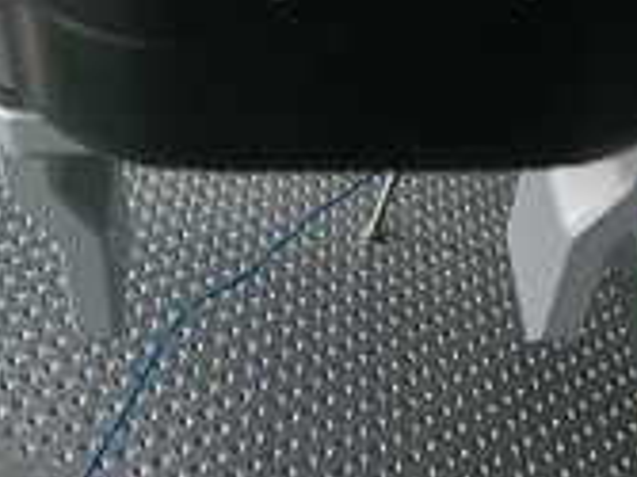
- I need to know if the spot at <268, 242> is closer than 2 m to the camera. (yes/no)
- Yes.
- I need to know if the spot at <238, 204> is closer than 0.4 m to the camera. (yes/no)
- No.
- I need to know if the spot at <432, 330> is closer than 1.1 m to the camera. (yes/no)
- Yes.
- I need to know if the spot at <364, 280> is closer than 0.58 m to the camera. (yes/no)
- No.
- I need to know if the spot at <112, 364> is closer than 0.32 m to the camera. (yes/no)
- No.
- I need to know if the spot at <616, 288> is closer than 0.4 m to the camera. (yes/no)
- No.
